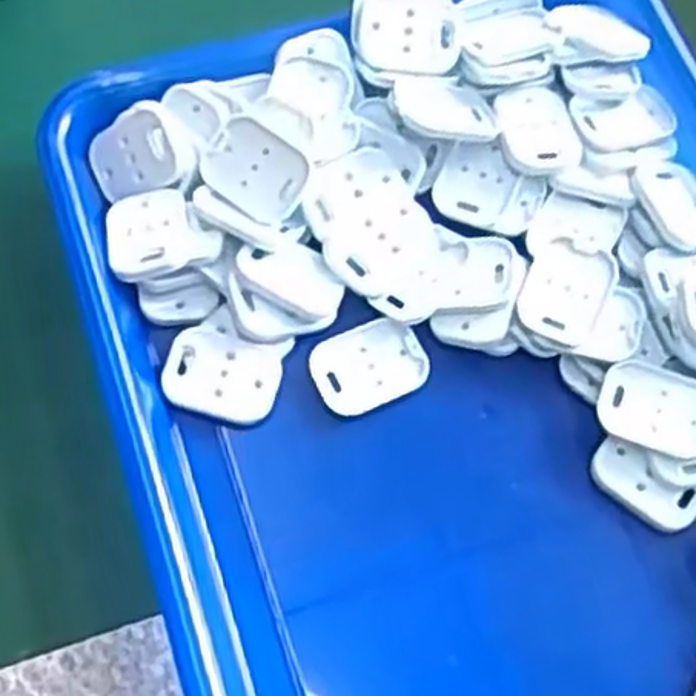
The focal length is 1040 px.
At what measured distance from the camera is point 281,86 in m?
0.386

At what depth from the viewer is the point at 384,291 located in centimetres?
38.0

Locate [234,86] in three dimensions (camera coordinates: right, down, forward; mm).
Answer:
(-43, -99, 397)

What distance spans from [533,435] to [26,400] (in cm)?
18.4

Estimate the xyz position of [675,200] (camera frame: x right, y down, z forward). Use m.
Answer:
(0.122, -0.055, 0.389)

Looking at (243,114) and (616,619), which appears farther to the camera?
(243,114)

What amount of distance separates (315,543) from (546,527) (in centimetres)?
7.9

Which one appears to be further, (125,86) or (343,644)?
(125,86)

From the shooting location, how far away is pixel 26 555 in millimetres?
357

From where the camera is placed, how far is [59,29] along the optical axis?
1.470 feet

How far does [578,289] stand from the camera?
371 millimetres

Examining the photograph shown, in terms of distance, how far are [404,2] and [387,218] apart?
0.084 meters

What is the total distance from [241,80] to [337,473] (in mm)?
153

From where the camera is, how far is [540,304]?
14.60 inches

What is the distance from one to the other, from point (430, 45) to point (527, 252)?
0.090 m

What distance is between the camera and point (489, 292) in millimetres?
377

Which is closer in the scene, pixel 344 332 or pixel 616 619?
pixel 616 619

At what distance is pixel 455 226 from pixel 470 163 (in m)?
0.026

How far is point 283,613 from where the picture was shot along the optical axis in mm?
345

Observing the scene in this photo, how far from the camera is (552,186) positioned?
389mm

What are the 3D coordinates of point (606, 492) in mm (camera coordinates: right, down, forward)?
(90, 50, 359)
